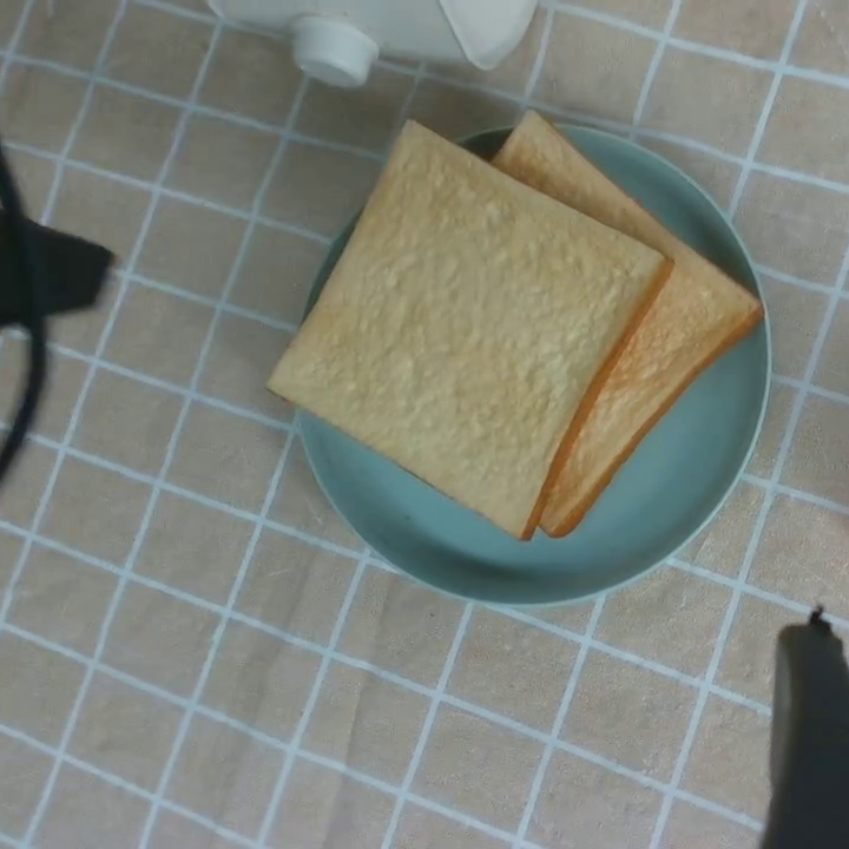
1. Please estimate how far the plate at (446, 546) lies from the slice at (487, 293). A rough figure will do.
roughly 10 centimetres
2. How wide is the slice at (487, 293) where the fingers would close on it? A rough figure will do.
roughly 11 centimetres
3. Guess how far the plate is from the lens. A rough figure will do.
roughly 42 centimetres
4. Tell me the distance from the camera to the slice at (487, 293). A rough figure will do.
roughly 39 centimetres
